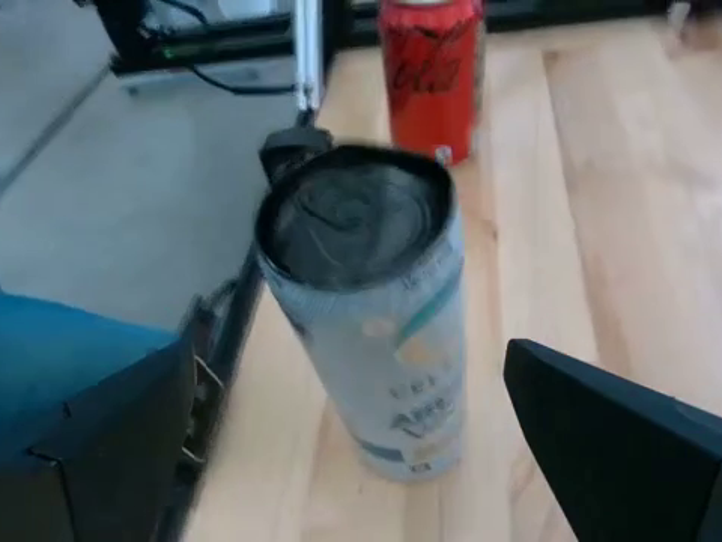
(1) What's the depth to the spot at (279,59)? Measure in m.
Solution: 0.539 m
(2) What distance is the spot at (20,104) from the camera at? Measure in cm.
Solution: 253.2 cm
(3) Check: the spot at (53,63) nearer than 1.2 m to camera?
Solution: No
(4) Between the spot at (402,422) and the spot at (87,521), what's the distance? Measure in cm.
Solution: 12.9 cm
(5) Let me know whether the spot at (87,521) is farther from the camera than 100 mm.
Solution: No
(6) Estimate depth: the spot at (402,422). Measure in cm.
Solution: 17.7 cm
